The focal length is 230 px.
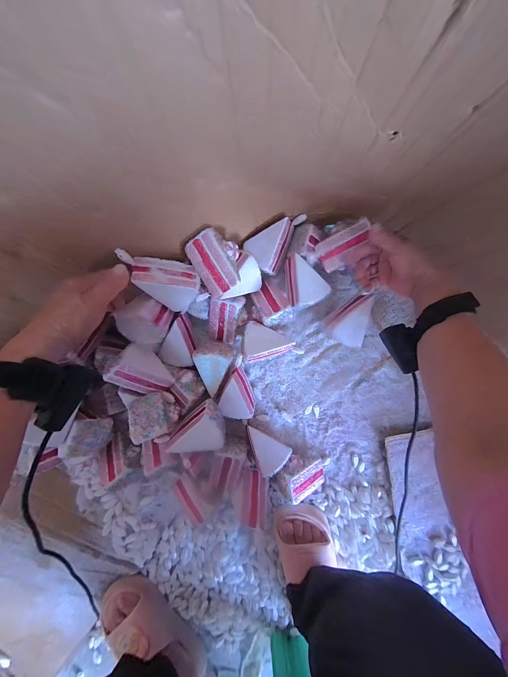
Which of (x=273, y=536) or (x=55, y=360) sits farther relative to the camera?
(x=273, y=536)

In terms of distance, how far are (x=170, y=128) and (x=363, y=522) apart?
2.291ft

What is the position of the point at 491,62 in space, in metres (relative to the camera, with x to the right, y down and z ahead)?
(0.159, -0.185, 0.153)

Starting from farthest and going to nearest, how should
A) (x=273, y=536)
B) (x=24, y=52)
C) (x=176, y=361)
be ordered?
1. (x=273, y=536)
2. (x=176, y=361)
3. (x=24, y=52)

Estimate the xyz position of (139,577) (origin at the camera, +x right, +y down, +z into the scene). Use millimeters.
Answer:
(-232, 484, 462)

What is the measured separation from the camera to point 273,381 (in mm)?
453

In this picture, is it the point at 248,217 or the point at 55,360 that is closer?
the point at 55,360

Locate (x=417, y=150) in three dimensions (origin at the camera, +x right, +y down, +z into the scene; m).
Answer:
(0.172, -0.198, 0.240)

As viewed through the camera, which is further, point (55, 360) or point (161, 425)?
point (161, 425)

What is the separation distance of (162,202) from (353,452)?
54.9cm

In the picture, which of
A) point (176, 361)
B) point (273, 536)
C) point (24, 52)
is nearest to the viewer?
point (24, 52)

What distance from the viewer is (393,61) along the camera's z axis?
0.536 ft

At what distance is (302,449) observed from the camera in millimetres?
472

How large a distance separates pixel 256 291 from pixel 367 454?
0.41 meters

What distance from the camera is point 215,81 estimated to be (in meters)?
0.17

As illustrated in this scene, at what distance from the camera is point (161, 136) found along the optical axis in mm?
201

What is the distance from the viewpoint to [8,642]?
1.604 ft

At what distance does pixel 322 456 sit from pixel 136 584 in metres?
0.45

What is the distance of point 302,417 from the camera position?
1.531 ft

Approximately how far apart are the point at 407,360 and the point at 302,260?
21.8 cm

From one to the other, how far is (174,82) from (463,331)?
362 mm

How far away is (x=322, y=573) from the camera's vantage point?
372 millimetres

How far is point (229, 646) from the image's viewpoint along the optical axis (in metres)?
0.50
